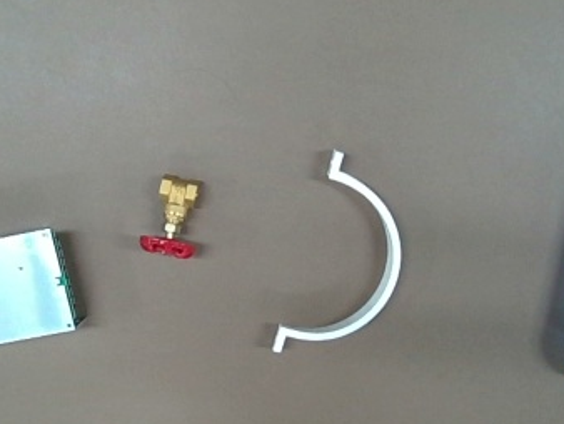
the surface at x=17, y=343 distance from lens:
0.626 m
the surface at x=489, y=70 depth from viewpoint:
0.612 m
the surface at x=471, y=181 range from camera:
0.624 m
line length the surface at x=209, y=302 to the surface at x=231, y=35:
0.253 m
the surface at x=231, y=35 depth from viewpoint:
0.599 m
